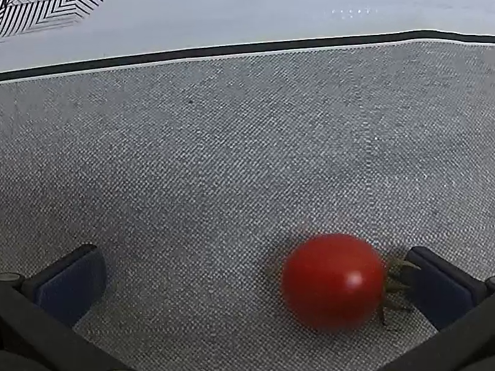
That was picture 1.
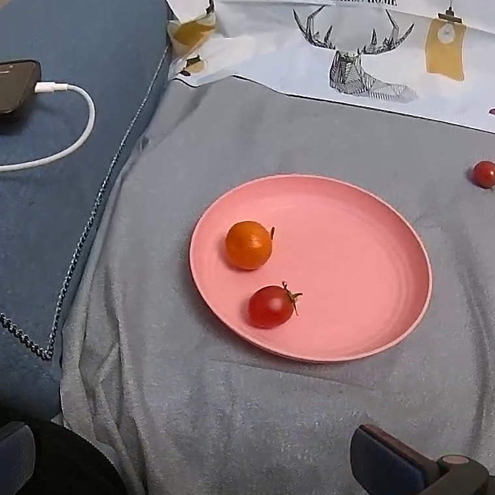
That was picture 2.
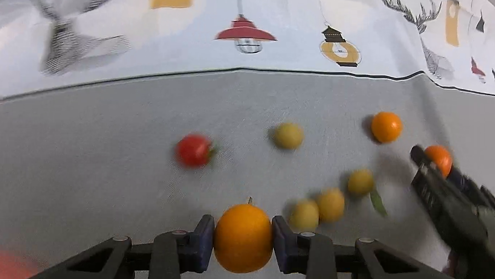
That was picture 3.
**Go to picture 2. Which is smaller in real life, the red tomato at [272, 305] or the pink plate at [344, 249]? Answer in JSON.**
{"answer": "red tomato"}

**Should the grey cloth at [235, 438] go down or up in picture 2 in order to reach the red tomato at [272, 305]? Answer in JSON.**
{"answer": "up"}

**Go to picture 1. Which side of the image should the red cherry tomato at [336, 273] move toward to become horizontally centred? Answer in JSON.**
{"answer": "left"}

